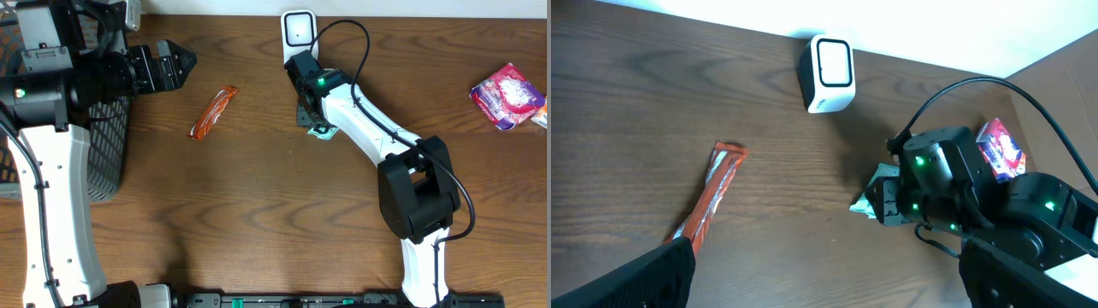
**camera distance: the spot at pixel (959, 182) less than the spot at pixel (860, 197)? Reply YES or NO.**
YES.

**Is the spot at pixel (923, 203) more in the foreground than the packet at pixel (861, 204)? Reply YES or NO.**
YES.

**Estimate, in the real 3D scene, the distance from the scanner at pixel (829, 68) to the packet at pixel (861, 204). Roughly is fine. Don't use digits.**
Twenty-five centimetres.

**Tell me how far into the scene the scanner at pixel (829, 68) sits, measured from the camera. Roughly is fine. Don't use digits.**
Forty-nine centimetres.

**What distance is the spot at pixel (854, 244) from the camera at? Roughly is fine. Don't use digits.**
Fifty centimetres.

